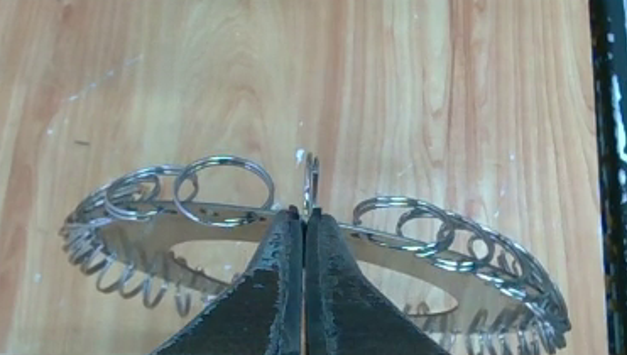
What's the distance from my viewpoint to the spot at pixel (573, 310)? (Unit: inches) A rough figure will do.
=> 12 in, roughly.
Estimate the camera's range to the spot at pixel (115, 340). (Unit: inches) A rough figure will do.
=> The depth is 13 in.
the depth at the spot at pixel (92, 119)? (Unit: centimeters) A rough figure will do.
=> About 35 cm from the camera.
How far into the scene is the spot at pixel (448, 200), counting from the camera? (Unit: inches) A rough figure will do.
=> Somewhere near 13 in.
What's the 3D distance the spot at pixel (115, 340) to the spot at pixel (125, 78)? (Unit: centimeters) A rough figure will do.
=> Straight line: 12 cm.
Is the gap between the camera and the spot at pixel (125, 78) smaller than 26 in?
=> Yep.
